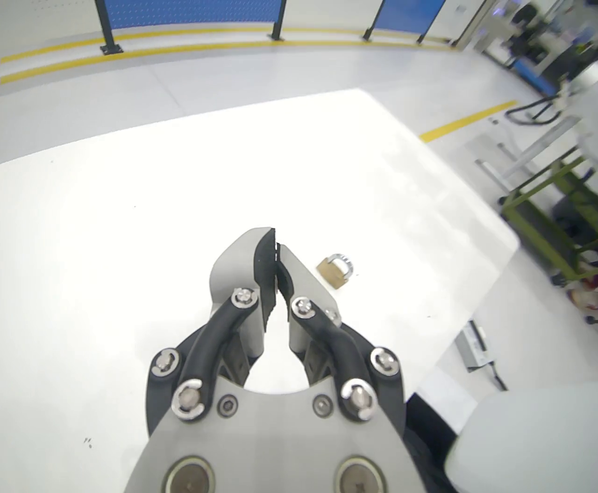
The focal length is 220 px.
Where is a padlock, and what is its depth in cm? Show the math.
Location: (336, 271)
Opposite edges: (325, 257), (348, 280)
Span in pixels = sqrt((348 - 325)**2 + (280 - 257)**2) = 33 px
Actual span ~ 4.3 cm
Distance = focal length * actual span / span in pixels = 220 * 4.3 / 33 = 28.7 cm
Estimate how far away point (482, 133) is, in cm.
226.1
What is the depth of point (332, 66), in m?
2.027
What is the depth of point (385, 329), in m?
0.323
